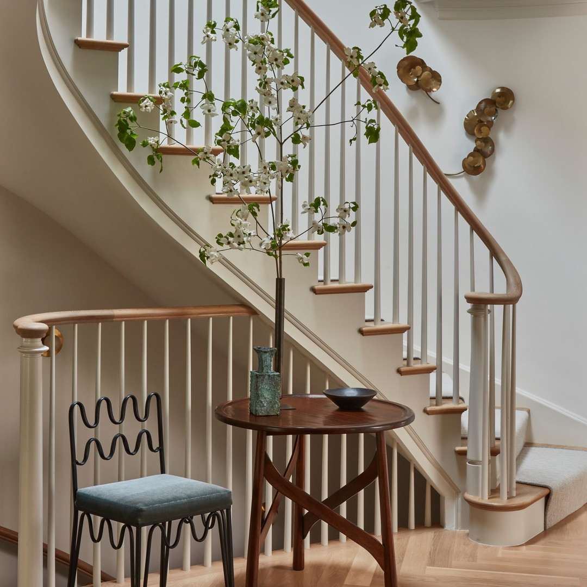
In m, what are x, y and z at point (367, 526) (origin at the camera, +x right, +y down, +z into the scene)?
(0.45, 1.40, 4.02)

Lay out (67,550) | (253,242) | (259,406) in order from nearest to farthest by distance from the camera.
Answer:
(259,406) → (253,242) → (67,550)

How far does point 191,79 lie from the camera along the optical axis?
333 centimetres

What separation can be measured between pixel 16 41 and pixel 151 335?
176 cm

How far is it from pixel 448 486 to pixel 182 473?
4.83ft

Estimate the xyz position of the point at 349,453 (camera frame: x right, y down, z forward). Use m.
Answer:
(0.32, 0.91, 3.81)

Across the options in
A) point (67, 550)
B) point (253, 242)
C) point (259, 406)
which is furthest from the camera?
point (67, 550)

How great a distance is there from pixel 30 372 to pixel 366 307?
2.48 m

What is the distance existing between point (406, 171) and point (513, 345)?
1.57m

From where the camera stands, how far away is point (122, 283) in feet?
11.9

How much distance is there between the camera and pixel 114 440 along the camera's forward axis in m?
2.17

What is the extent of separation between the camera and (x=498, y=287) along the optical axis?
12.9 feet

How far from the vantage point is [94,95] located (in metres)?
2.45

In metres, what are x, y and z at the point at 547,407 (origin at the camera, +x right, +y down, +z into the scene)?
(1.49, 0.67, 3.93)

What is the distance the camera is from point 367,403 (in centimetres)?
241

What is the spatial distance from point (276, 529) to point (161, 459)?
1841 millimetres

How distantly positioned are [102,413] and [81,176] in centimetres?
126

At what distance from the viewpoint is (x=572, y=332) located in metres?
3.89

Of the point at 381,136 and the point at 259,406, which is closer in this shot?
the point at 259,406

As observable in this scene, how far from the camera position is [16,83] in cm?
248

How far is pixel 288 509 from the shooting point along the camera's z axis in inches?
116

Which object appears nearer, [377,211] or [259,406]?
[259,406]

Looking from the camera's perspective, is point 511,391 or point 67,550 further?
point 67,550
